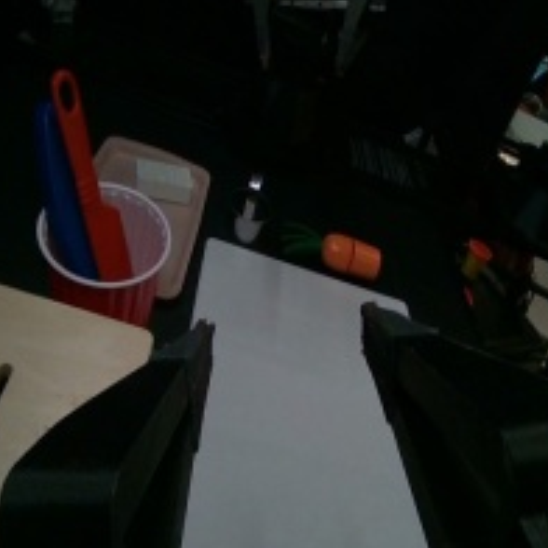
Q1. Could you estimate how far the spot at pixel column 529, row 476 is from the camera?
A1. Looks like 71 millimeters.

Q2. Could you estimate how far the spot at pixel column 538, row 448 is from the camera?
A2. Roughly 72 millimeters from the viewpoint.

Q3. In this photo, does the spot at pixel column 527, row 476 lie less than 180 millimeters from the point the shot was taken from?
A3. Yes.

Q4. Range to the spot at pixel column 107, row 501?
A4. 70 millimeters or so.

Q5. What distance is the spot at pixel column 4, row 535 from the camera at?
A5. About 70 millimeters.

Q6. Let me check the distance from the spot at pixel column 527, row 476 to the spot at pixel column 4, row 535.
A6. My estimate is 84 millimeters.

